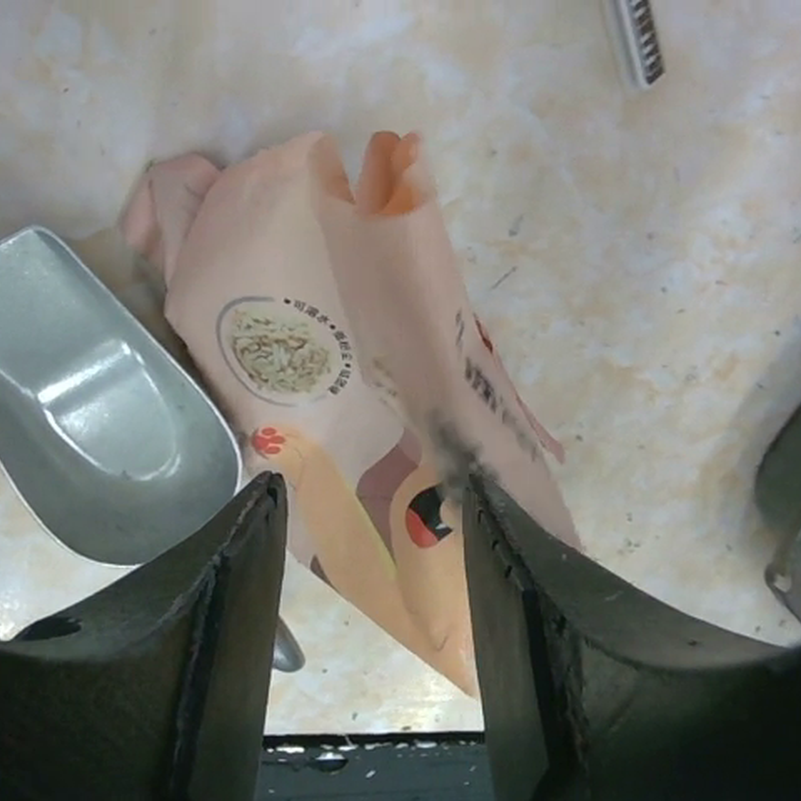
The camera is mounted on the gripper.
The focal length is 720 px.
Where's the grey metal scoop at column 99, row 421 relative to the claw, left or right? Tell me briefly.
Left, no doubt.

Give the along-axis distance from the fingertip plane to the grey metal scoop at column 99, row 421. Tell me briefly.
The grey metal scoop at column 99, row 421: 0.109 m.

